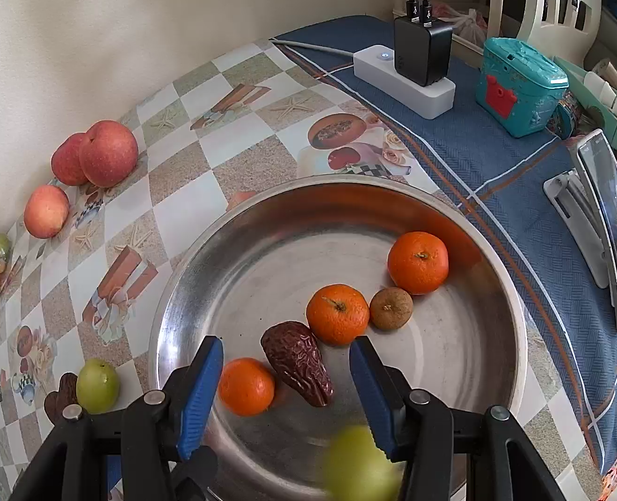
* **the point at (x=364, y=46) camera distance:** 0.324 m
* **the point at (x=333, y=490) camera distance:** 0.116 m
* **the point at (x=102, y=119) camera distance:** 0.339 m
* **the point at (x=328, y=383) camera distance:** 0.153 m
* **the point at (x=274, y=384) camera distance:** 0.156 m
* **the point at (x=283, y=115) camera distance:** 0.260 m
